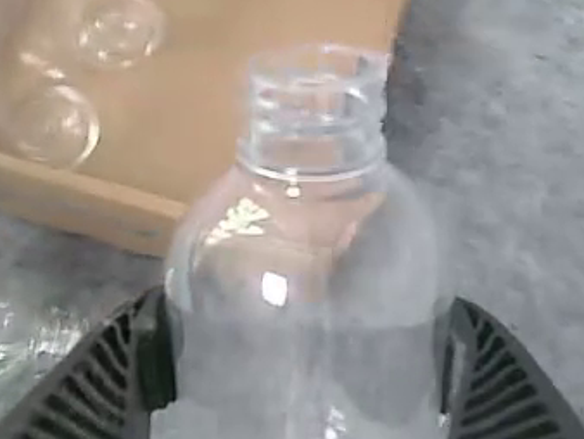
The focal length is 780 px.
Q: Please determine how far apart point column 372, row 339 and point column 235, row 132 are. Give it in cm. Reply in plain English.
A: My estimate is 18.5 centimeters.
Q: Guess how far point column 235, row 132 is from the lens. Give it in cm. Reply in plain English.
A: I'd estimate 29.6 centimeters.
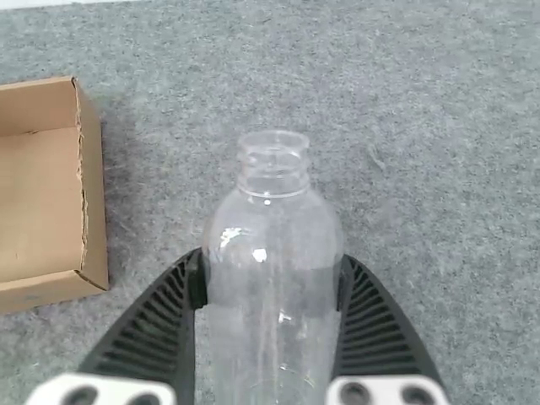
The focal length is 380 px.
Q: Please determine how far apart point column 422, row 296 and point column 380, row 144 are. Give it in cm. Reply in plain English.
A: My estimate is 12.5 centimeters.
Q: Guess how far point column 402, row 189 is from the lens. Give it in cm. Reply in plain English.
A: I'd estimate 30.1 centimeters.
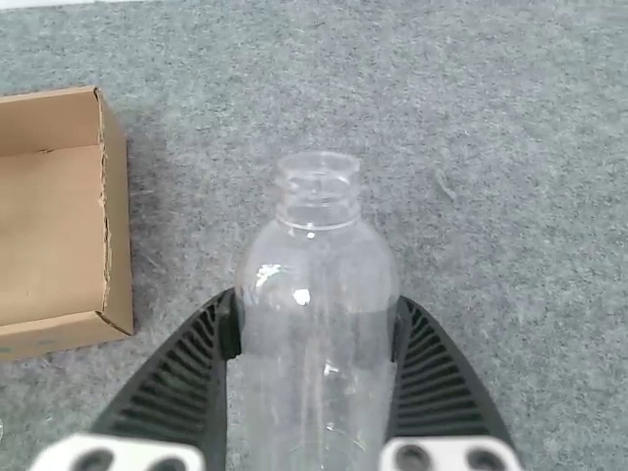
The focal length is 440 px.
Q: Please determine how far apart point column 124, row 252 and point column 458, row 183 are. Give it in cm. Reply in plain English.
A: My estimate is 22.7 centimeters.
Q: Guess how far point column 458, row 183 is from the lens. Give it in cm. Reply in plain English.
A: I'd estimate 31.3 centimeters.
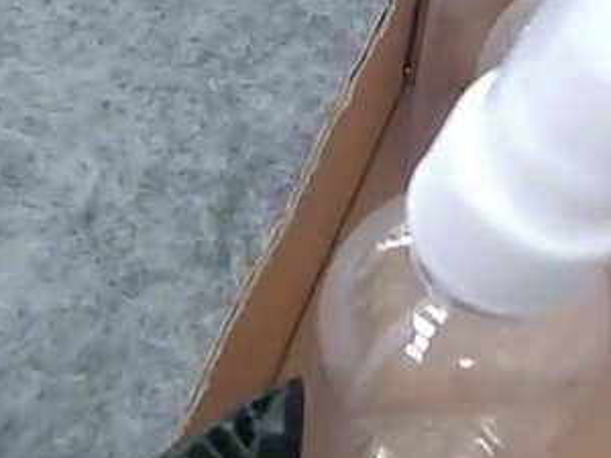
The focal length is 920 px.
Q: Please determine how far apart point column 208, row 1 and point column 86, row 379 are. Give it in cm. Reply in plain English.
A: My estimate is 13.4 centimeters.
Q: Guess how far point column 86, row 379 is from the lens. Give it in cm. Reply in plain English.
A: I'd estimate 24.9 centimeters.
